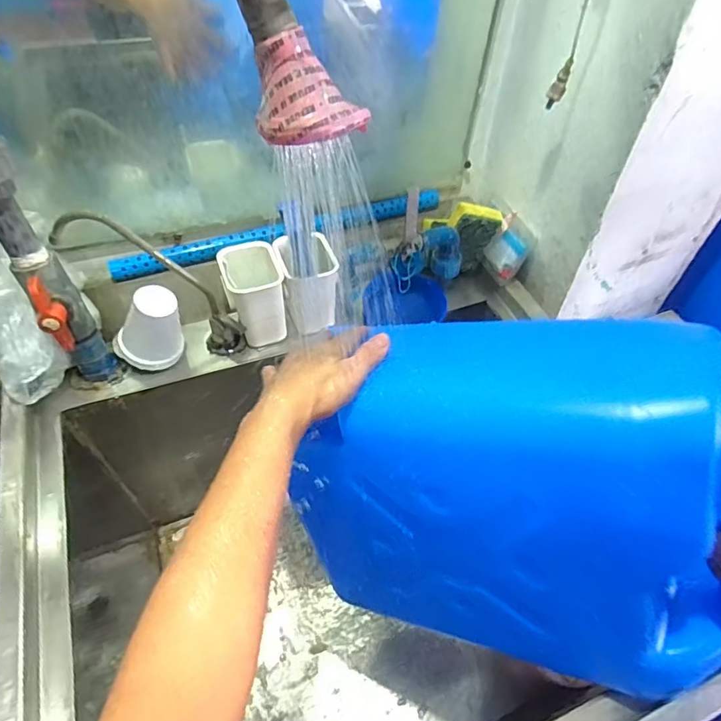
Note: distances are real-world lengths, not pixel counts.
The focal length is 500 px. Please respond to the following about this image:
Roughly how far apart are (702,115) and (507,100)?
0.264 metres

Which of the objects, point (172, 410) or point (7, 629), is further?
point (172, 410)

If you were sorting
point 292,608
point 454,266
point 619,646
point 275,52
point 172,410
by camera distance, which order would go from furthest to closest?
point 172,410
point 292,608
point 454,266
point 619,646
point 275,52

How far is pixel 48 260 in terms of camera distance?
0.580 m

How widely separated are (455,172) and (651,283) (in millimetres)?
372

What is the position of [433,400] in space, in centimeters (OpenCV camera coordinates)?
(5.6, 3.1, 37.5)

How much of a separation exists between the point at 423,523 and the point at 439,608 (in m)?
0.133

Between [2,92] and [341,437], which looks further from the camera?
[2,92]

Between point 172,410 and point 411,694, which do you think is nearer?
point 411,694

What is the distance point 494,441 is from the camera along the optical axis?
0.344 metres

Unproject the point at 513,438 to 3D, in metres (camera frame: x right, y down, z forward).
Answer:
(0.105, 0.054, 0.335)

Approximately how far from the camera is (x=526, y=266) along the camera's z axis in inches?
31.03

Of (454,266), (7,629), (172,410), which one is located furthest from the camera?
(172,410)

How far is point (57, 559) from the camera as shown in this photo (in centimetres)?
52.7

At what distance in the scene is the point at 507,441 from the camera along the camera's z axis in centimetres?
33.8

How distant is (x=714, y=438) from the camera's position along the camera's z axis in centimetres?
28.5

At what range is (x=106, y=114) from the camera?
0.599 metres

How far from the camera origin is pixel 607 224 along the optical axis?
64.0 cm

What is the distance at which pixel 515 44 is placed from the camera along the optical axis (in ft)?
2.266

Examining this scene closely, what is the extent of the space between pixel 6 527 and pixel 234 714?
1.259 feet

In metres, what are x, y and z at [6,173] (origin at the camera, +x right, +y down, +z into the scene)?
(-0.336, -0.176, 0.511)

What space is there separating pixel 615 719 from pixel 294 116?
55.2 centimetres

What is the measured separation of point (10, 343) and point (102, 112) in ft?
0.924
